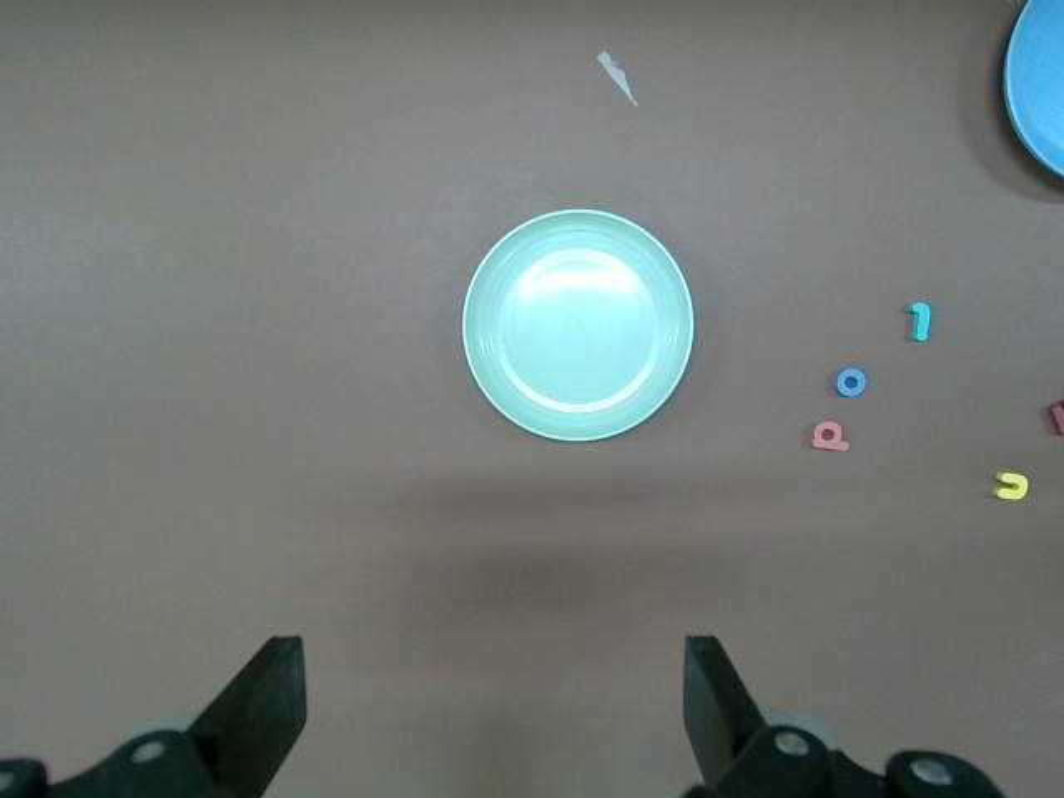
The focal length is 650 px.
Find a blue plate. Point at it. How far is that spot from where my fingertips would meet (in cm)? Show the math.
Where the fingertips would meet: at (496, 650), depth ≈ 16.4 cm
Blue plate: at (577, 320), depth ≈ 56.7 cm
Ahead = object depth − fingertip depth = 56.7 − 16.4 = 40.3 cm
Right of the fingertips ≈ 4.6 cm
Down from the fingertips ≈ -13.8 cm
Total distance = √(ahead² + right² + down²) = √(40.3² + 4.6² + (-13.8)²) = 42.8 cm
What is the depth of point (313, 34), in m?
0.557
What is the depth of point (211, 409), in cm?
59.9
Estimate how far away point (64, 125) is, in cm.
57.5
